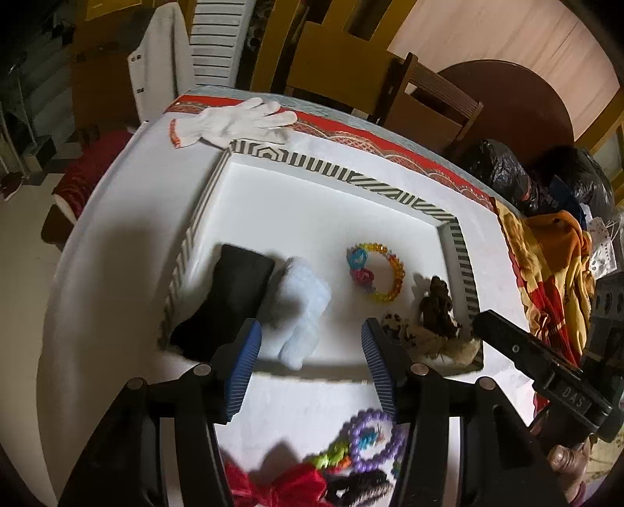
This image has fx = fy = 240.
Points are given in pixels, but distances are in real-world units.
The distance separating point (x=271, y=210) and point (x=339, y=327) is roughly 14.0cm.
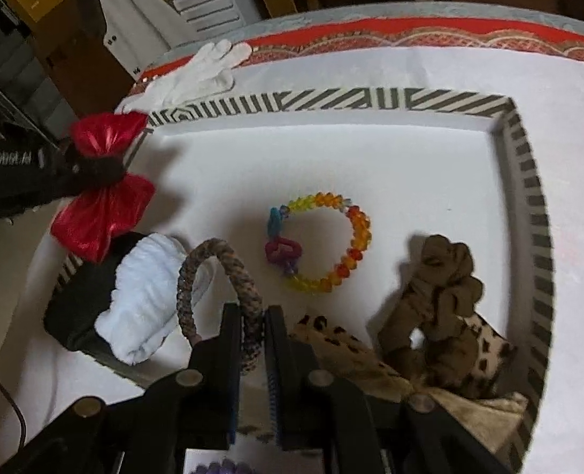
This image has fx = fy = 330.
The distance separating point (x=251, y=197) and point (x=367, y=226) is roughly 9.1cm.
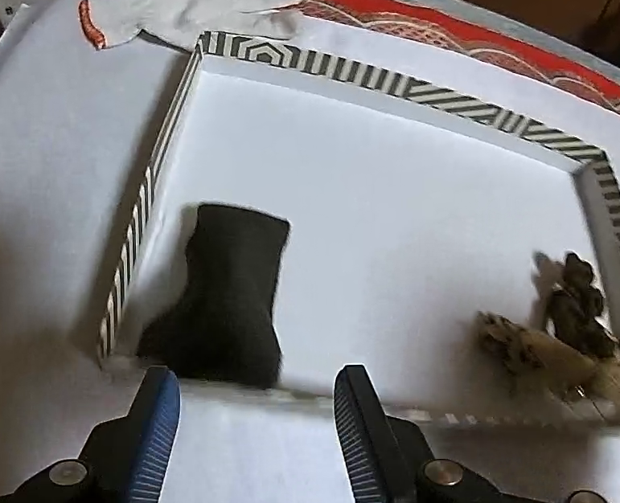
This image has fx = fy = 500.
The distance separating point (x=317, y=88) and point (x=413, y=202) is roughly 10.5cm.
